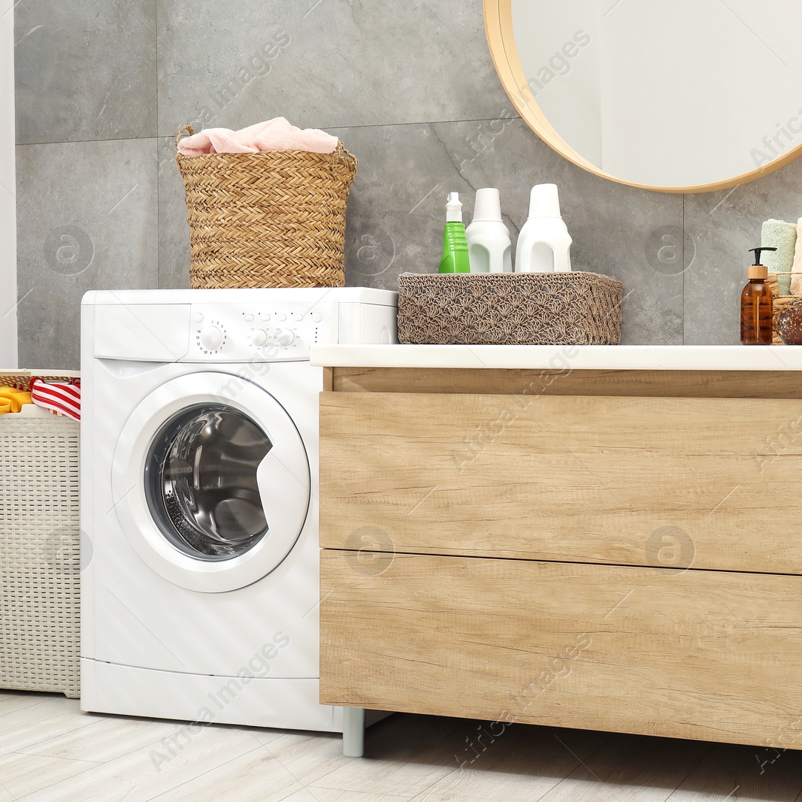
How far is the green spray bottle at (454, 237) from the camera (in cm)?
211.7
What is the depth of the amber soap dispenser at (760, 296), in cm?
192.6
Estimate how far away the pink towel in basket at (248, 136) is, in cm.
209.0
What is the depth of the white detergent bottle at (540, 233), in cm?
207.4
